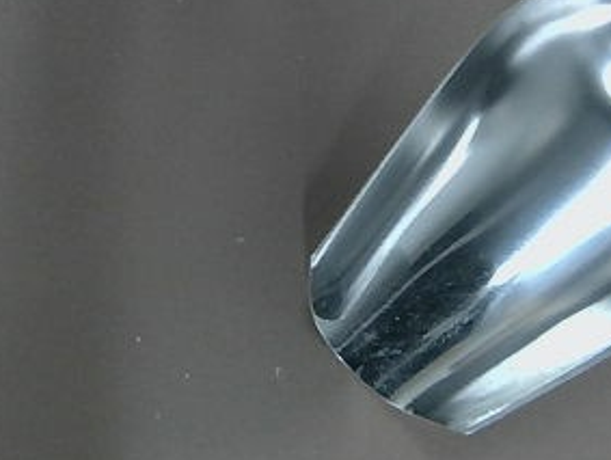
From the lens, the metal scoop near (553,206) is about 12 inches away.
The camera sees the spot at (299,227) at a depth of 12 inches.
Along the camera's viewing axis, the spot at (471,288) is 12 inches out.
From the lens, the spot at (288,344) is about 12 inches away.
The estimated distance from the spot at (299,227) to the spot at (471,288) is 2 inches.
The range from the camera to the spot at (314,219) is 12 inches.
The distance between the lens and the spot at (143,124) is 12 inches.
